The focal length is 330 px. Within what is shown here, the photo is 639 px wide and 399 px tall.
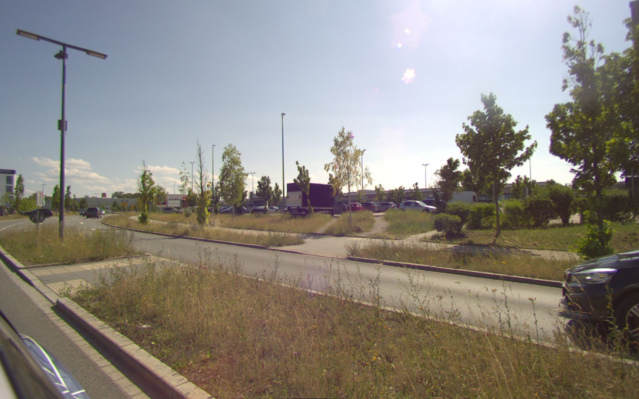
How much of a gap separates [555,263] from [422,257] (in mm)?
3407

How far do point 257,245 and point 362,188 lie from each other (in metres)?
9.35

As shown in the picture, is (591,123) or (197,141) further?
(197,141)

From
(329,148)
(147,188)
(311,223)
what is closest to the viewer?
(329,148)

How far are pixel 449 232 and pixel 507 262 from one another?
6257mm

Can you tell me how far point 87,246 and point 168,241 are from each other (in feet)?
24.0

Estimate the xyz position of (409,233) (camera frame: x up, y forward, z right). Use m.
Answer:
(-1.86, 17.80, 5.07)

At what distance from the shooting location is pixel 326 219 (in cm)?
2829

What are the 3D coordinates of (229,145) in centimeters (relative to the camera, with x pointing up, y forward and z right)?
(473, 3066, -789)

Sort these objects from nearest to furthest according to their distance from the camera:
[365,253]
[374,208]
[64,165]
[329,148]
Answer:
1. [365,253]
2. [64,165]
3. [329,148]
4. [374,208]

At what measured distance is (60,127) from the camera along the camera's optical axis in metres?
11.5

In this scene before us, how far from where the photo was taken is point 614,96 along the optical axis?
7.32 meters

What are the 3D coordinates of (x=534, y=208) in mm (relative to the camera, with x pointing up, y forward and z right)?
(-489, 16879, 11185)

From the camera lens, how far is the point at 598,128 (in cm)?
741

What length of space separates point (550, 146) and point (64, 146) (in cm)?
1492

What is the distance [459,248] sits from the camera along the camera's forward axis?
12.7m

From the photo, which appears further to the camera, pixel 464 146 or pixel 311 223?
pixel 311 223

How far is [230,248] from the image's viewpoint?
43.4 ft

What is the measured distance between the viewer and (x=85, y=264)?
851 centimetres

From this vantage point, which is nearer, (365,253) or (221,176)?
(365,253)

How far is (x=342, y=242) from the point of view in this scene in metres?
15.7

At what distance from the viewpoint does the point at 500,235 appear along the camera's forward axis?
14716 millimetres

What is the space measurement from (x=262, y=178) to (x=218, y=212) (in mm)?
14597
